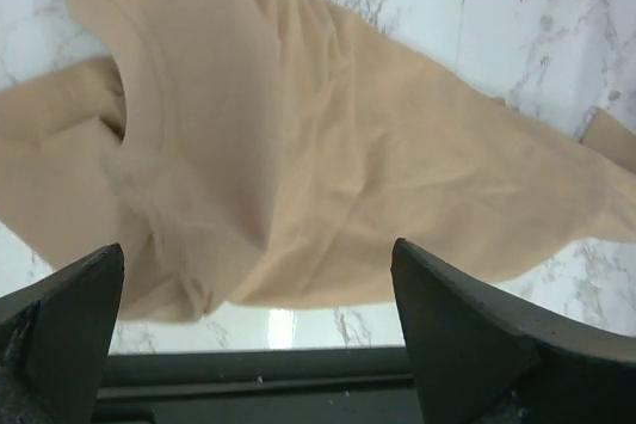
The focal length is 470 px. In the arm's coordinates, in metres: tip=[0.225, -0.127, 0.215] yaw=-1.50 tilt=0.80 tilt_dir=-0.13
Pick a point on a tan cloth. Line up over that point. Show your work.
Tan cloth: pixel (295, 141)
Going straight down, the gripper lands at: (213, 208)
Gap right in the picture ≈ 0.066 m
Gap up in the picture ≈ 0.040 m
Picture right, in the arm's axes = (cos(yaw), sin(yaw)) = (cos(-1.50), sin(-1.50)) = (0.071, -0.997)
Picture up, in the arm's axes = (-sin(yaw), cos(yaw)) = (0.997, 0.071)
Move = gap right * picture right + gap up * picture up = 0.066 * (0.071, -0.997) + 0.040 * (0.997, 0.071) = (0.045, -0.063) m
New position = tip + move = (0.225, -0.127) + (0.045, -0.063) = (0.270, -0.190) m
Length of the move = sqrt(0.045^2 + (-0.063)^2) = 0.077 m
Lined up to begin with (within 0.02 m)? 0.077 >= 0.02, so no
